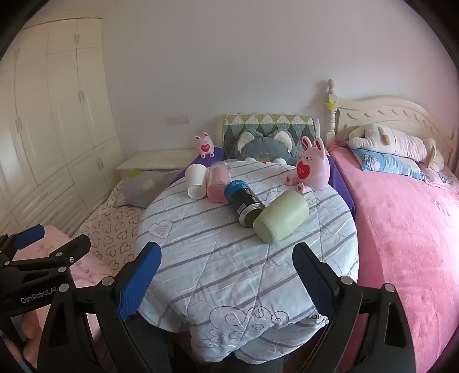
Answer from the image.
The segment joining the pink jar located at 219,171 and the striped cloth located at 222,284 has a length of 0.31 m.
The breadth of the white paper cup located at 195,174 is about 0.06 m.
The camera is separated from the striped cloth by 0.28 m.
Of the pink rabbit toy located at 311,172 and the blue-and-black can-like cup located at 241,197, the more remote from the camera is the pink rabbit toy.
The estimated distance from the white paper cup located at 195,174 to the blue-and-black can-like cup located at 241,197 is 0.18 m.
